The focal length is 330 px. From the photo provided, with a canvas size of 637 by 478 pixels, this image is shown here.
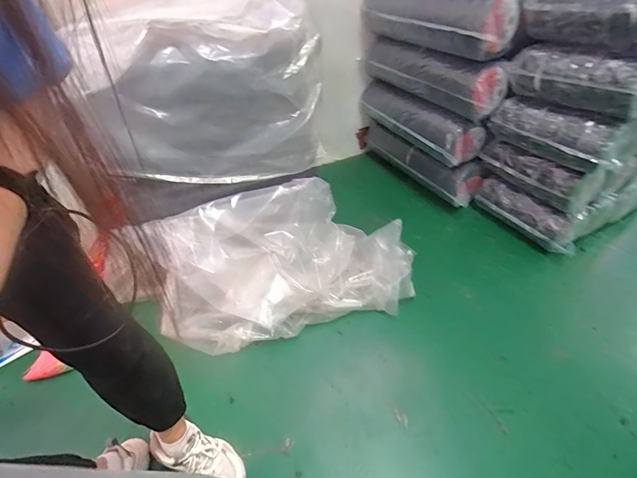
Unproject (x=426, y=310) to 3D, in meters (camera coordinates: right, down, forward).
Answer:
(0.354, 0.235, 1.063)

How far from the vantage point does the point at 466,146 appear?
1378 millimetres

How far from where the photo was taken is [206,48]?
1.028 m

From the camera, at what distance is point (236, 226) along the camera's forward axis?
1.080m

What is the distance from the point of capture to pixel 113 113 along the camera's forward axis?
97.0 cm

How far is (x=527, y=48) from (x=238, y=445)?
141.8 cm

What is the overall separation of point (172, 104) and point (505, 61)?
1.077 meters

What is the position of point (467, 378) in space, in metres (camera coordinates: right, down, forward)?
(0.414, 0.388, 0.903)

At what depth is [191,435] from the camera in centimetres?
72.7

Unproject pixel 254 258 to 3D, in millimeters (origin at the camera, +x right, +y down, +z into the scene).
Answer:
(-205, 64, 1050)

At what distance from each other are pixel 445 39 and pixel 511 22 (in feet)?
0.665

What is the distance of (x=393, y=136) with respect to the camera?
1640 millimetres

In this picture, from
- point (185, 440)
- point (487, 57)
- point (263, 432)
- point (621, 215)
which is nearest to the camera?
point (185, 440)

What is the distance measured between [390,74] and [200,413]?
4.867ft

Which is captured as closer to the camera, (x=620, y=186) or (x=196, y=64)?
(x=196, y=64)

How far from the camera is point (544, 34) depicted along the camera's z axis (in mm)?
912

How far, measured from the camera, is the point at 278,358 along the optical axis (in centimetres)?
99.8

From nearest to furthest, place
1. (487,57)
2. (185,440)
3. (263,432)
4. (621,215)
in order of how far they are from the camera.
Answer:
(185,440) → (263,432) → (487,57) → (621,215)

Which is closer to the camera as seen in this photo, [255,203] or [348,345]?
[348,345]

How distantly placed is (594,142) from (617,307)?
53.4 cm

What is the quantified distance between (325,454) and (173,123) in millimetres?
1035

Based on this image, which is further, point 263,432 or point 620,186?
point 620,186

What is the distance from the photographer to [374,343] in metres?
1.004
